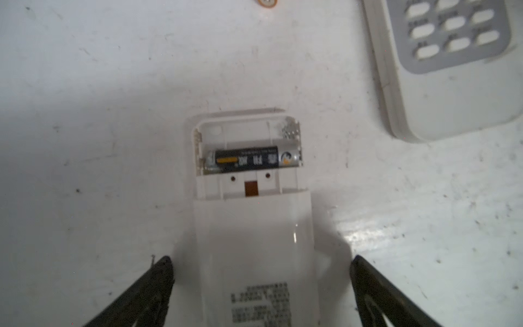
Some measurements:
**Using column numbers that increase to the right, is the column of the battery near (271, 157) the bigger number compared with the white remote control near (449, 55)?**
no

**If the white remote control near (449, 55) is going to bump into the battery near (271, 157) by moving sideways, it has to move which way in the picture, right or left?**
left

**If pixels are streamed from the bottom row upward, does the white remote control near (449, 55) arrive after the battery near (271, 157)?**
yes

